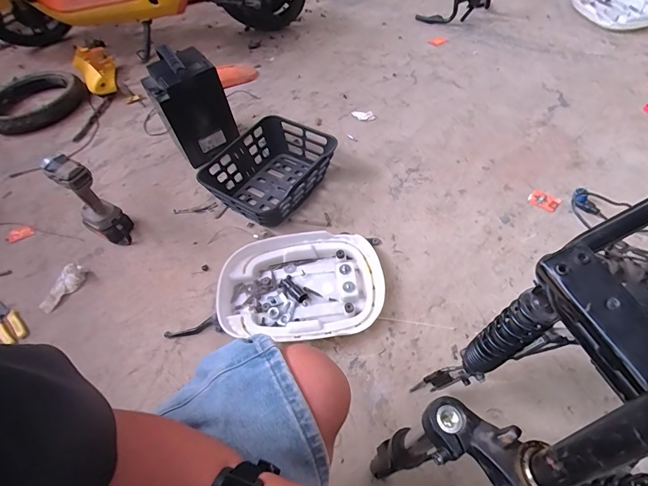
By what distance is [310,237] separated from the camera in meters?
0.918

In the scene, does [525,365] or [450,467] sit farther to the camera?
[525,365]

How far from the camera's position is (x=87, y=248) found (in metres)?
0.985

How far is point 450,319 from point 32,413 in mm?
715

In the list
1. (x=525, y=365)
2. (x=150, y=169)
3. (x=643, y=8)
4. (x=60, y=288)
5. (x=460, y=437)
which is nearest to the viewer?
(x=460, y=437)

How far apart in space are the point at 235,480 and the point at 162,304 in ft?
2.150

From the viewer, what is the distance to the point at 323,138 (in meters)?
1.081

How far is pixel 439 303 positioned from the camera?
82.7cm

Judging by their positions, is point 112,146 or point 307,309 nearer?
point 307,309

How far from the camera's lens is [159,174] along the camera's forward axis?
1.128 meters

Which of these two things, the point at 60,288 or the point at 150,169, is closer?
the point at 60,288

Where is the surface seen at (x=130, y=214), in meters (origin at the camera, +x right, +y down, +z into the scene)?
(-0.538, -0.078, 1.039)

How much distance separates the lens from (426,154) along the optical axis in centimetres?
114.7

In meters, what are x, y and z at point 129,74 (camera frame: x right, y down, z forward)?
(-0.775, -0.674, 1.492)

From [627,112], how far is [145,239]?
1537 millimetres

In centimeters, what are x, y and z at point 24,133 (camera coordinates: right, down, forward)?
(-98.9, -36.3, 123.6)

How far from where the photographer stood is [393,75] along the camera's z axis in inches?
57.81

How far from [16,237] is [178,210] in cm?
44.7

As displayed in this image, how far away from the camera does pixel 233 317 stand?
2.658ft

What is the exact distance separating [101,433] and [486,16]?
2.119m

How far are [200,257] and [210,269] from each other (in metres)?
0.049

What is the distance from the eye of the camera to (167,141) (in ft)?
3.959

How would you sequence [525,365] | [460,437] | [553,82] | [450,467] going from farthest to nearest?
[553,82], [525,365], [450,467], [460,437]
